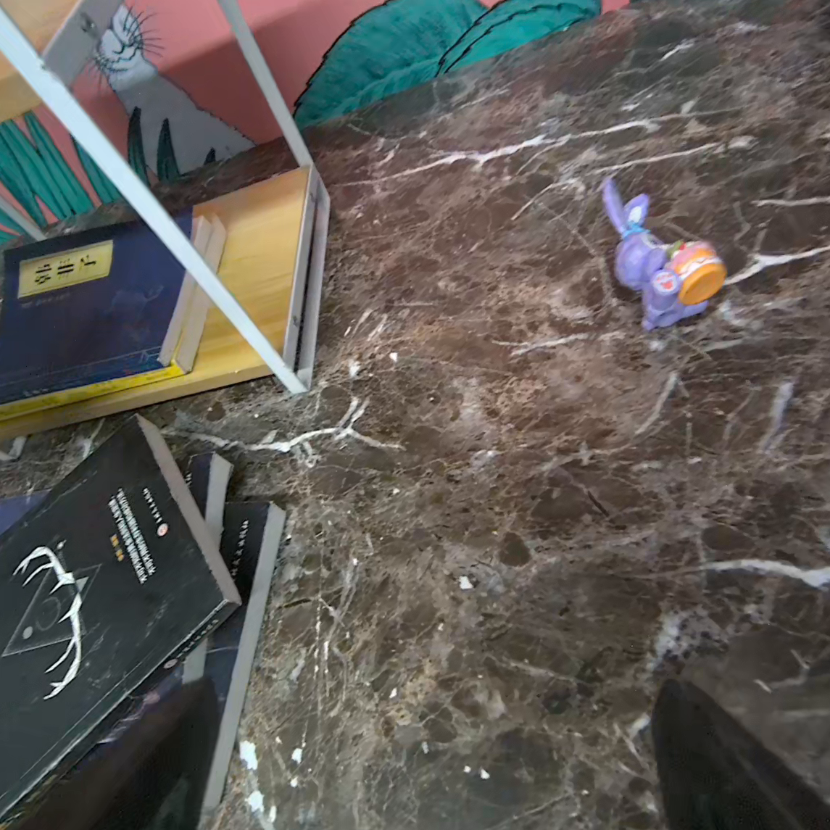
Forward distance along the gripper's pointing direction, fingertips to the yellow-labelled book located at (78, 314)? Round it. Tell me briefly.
The yellow-labelled book located at (78, 314): 0.30 m.

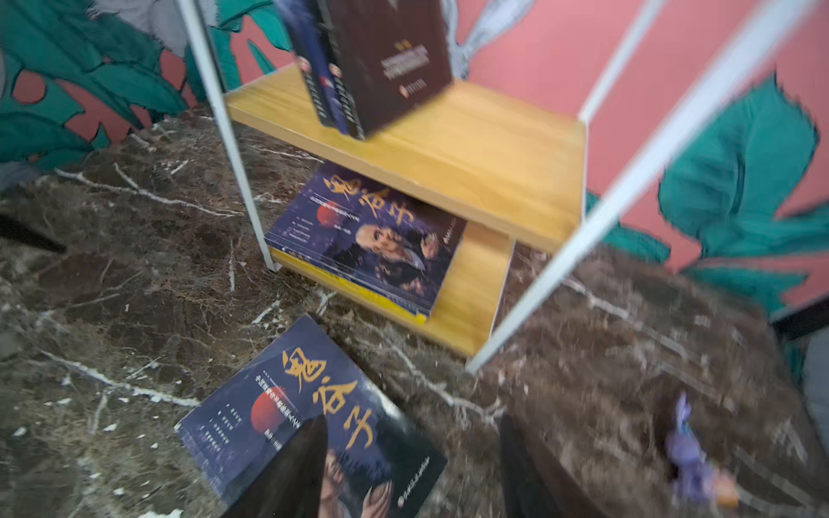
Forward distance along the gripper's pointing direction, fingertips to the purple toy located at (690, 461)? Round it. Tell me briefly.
The purple toy located at (690, 461): 0.12 m.

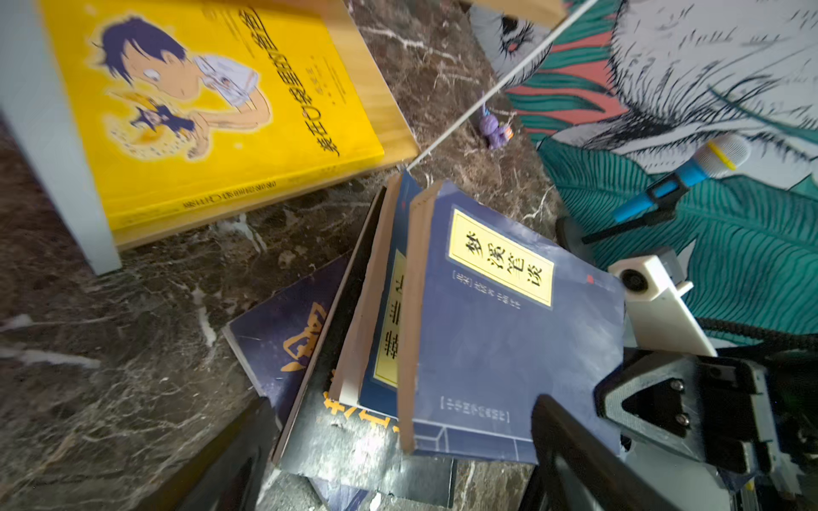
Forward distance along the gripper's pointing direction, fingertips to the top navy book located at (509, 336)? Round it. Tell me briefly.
The top navy book located at (509, 336): 0.07 m.

